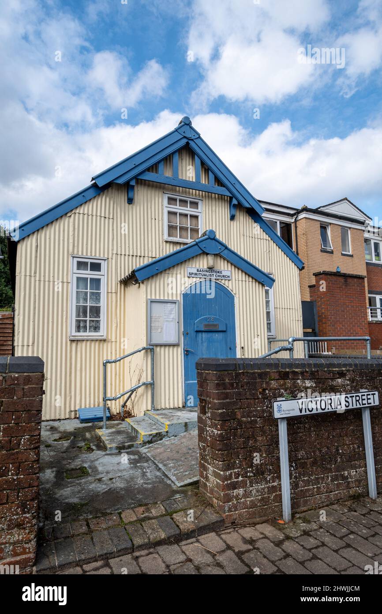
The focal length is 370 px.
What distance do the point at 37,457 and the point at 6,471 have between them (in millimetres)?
226

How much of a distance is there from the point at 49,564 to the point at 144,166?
8.32 metres

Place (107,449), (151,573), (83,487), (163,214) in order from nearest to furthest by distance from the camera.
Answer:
(151,573), (83,487), (107,449), (163,214)

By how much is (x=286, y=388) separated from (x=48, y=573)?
2612mm

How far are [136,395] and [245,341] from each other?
2.69m

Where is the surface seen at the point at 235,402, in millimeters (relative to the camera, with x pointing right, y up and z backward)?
(439, -937, -3633)

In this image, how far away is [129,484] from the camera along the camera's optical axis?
425cm

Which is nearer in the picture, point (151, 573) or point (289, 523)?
point (151, 573)

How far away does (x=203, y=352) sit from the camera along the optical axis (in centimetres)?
789

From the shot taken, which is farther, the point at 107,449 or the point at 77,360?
the point at 77,360

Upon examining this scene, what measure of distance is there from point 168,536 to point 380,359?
3347 mm

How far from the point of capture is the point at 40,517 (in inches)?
138

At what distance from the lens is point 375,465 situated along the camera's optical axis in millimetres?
4422

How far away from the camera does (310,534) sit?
3.34 meters

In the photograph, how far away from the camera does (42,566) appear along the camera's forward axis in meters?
2.76

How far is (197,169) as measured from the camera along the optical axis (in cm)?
1003

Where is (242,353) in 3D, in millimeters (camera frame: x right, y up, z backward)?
(1164, -1045, -8312)

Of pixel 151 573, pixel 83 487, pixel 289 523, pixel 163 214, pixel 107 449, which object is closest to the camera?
pixel 151 573

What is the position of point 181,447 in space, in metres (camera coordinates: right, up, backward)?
(-0.14, -1.97, -5.21)

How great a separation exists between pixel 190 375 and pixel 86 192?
4837mm

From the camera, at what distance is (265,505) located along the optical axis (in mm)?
3650

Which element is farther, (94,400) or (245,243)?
(245,243)

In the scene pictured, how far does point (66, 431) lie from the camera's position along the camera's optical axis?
6840 mm
